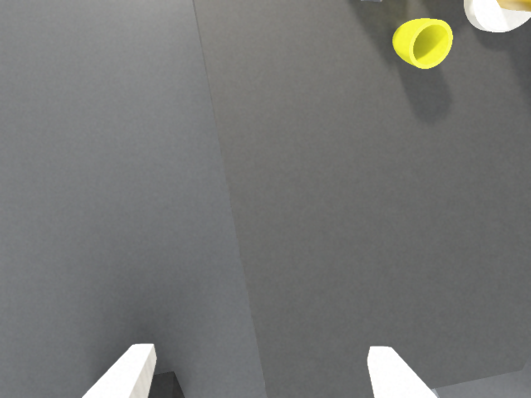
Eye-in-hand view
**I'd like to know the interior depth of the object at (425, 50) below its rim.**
5 cm.

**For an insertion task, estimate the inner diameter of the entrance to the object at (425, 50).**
4 cm.

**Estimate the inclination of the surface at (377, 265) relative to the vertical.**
90°.

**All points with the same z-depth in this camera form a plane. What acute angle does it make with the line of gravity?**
58°.

